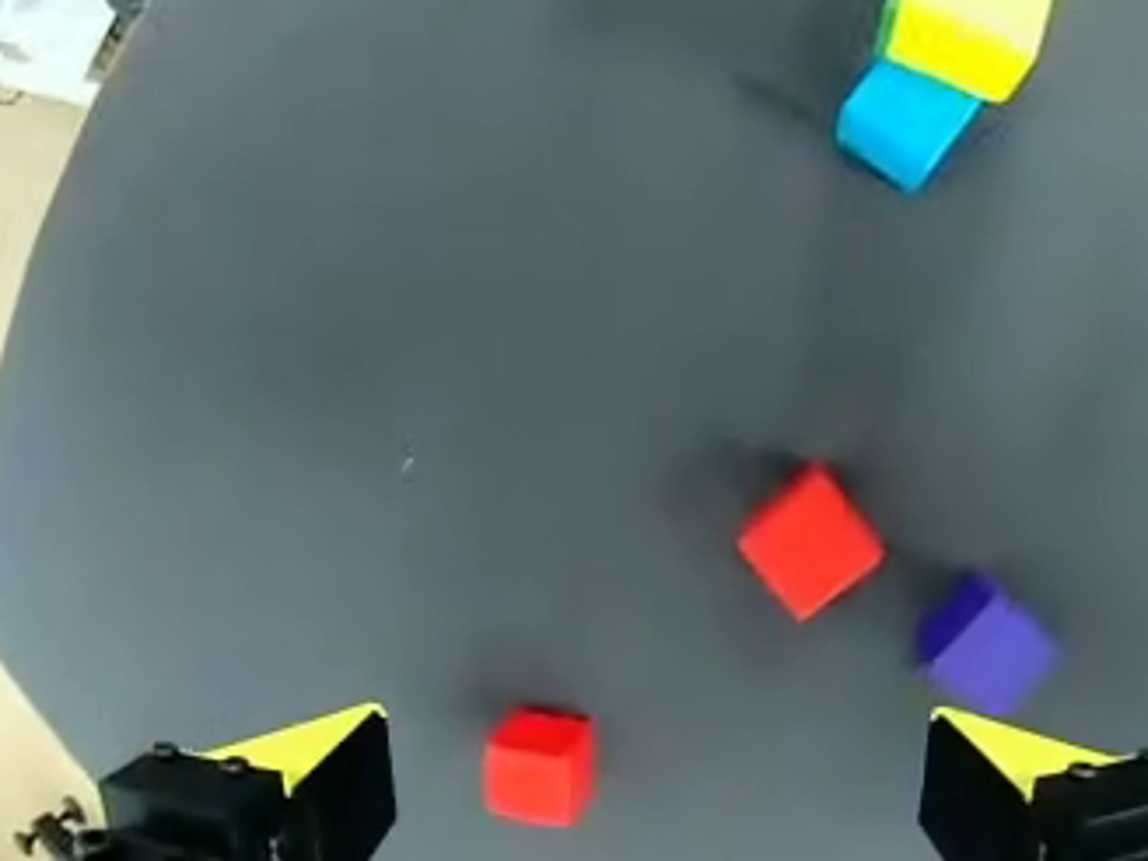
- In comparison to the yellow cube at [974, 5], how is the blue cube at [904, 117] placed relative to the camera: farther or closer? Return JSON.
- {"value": "farther"}
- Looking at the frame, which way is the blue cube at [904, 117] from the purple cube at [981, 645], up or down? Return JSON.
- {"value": "up"}
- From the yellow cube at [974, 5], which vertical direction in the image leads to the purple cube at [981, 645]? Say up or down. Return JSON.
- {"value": "down"}
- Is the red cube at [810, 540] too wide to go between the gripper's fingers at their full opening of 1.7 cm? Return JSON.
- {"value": true}
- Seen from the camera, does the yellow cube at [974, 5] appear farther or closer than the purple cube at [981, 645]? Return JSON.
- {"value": "closer"}
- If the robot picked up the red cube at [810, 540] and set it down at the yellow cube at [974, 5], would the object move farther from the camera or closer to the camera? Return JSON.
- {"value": "closer"}
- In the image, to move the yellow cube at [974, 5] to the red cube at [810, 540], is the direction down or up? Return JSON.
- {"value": "down"}
